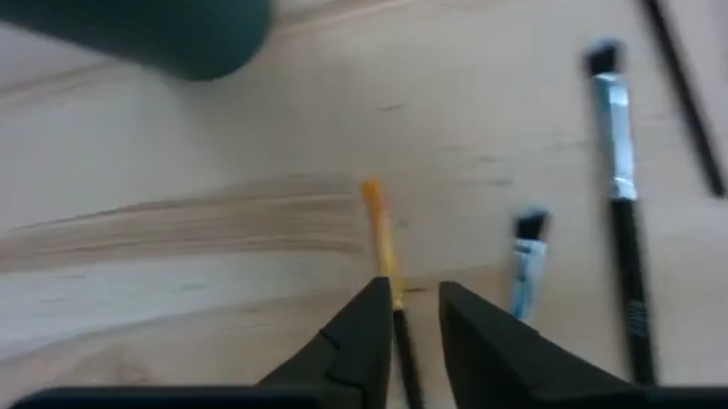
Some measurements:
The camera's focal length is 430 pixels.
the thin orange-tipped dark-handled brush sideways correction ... 0.8 cm left.
